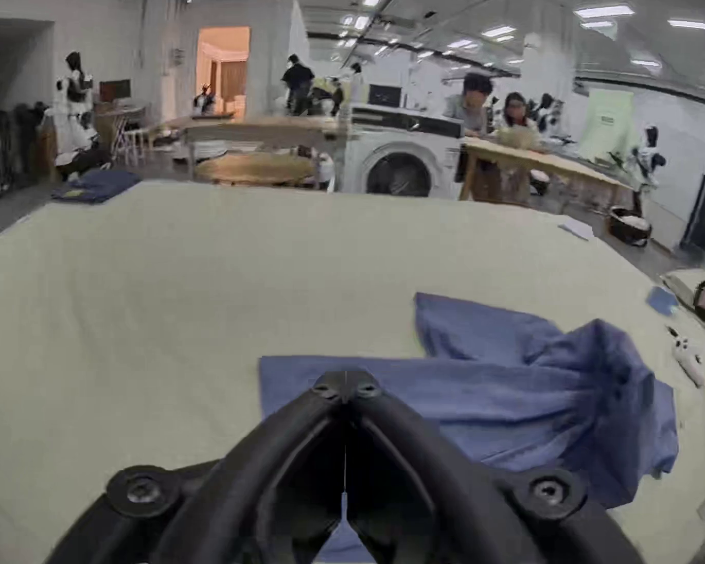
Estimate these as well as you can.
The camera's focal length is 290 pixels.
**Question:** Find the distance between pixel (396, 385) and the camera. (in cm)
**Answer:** roughly 32.1 cm

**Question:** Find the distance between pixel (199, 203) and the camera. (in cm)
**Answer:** roughly 70.7 cm

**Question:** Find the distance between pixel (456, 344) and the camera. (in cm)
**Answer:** roughly 37.9 cm

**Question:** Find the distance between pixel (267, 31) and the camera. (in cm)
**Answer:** roughly 415.2 cm

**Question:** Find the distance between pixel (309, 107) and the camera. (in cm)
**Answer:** roughly 229.1 cm

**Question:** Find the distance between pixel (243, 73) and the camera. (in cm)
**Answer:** roughly 471.6 cm

